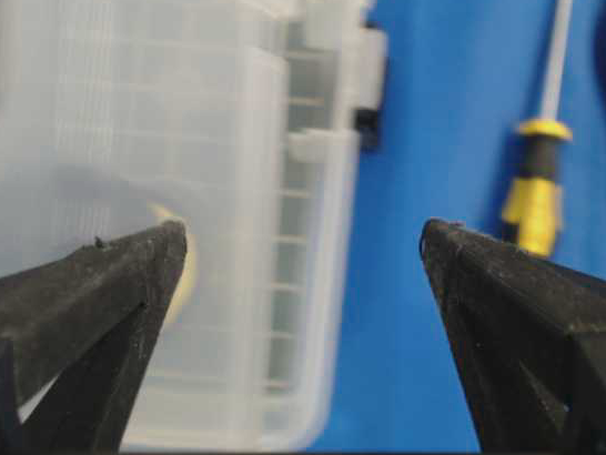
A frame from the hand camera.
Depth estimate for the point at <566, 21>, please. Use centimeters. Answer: Its depth is about 36.4cm.
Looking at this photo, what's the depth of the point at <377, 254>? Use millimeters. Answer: 359mm or so.
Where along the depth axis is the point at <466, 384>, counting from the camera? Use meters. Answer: That's 0.136m.
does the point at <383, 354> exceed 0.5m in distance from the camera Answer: No
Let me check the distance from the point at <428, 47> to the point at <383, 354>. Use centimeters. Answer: It comes to 15.9cm.
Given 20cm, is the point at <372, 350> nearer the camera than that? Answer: No
